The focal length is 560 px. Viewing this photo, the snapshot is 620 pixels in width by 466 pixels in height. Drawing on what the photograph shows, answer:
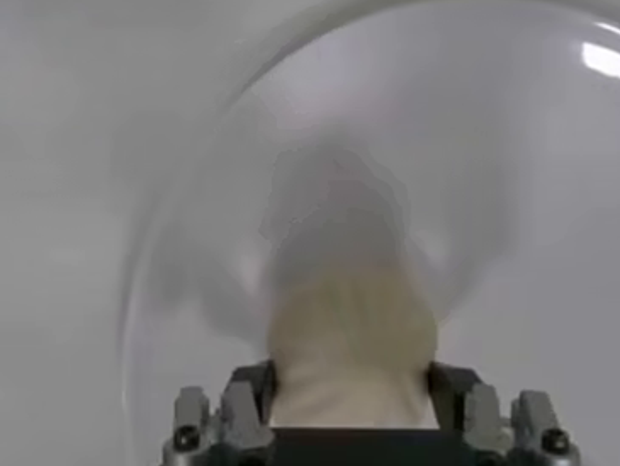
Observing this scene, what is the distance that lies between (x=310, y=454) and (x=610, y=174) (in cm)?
18.6

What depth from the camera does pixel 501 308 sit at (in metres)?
0.248

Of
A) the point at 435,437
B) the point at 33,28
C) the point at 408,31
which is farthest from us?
the point at 33,28

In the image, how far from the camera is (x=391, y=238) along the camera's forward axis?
0.245m

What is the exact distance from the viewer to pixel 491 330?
0.813 ft

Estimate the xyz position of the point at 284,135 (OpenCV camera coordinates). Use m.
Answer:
(-0.010, -0.041, 0.233)

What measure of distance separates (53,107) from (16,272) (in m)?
0.074

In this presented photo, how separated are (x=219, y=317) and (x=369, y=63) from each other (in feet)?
0.402

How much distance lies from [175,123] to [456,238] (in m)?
0.135

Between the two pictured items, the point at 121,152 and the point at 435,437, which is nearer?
the point at 435,437

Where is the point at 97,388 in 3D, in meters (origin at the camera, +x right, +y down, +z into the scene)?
(-0.092, 0.068, 0.243)

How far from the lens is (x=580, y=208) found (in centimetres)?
24.8

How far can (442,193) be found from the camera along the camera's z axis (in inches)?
9.65

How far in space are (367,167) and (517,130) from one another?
0.068m

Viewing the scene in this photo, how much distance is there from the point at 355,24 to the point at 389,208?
7.8 centimetres

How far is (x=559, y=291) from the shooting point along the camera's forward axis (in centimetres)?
24.9

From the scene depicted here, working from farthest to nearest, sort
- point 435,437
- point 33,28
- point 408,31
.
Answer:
point 33,28 → point 408,31 → point 435,437

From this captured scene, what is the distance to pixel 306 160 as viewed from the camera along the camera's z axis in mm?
239

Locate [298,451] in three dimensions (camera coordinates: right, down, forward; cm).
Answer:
(-0.3, 6.0, 15.3)

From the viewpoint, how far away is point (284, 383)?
0.722ft

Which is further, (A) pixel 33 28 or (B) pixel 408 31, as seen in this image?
(A) pixel 33 28

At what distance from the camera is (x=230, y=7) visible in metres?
0.255
